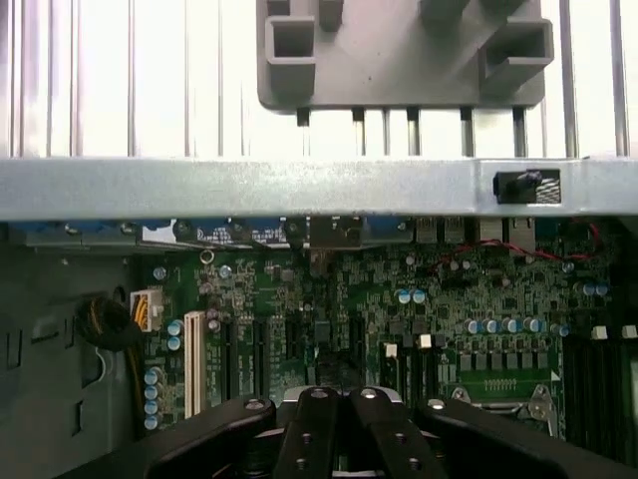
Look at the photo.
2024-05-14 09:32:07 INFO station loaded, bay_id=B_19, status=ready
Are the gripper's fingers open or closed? Closed, or nearly so
Tell me how far it is between the grey fixture tray at x=399, y=60 and the slatted metal table at x=131, y=81. Use cm. Use a full sentence. The Euclidean distance from the grey fixture tray at x=399, y=60 to the slatted metal table at x=131, y=81 measures 19.2 cm.
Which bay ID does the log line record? The log line records the bay ID as B_19.
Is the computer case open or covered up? Open
How far are the green motherboard at x=399, y=330 and the computer case at x=250, y=189 from each other in cm? Use a full sentence. Going straight from the green motherboard at x=399, y=330 to the computer case at x=250, y=189 covers 17.8 cm.
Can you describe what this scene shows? A black gripper is held over a computer case with a green circuit board inside. Beyond the metal edge of the case is a bright, ridged metal surface with a grey fixture resting on it.
how far is it the surface at x=399, y=460 to the surface at x=526, y=263
Use cm. Use a full sentence. The direct distance between the surface at x=399, y=460 and the surface at x=526, y=263 works out to 22.1 cm.
More than 50 cm between the camera and the slatted metal table at x=131, y=81? Answer yes or no. No
